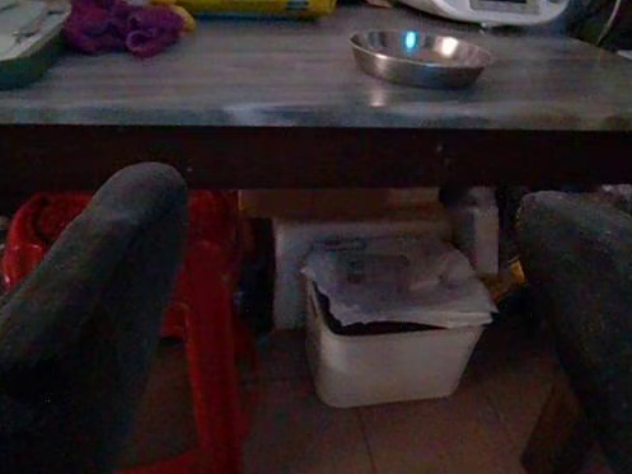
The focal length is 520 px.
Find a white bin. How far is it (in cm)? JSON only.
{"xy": [375, 369], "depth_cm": 97.4}
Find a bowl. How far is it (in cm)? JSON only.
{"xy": [426, 67], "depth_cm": 48.4}
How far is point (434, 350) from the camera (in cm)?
97.0
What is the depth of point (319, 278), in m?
0.940
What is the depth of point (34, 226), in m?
0.655
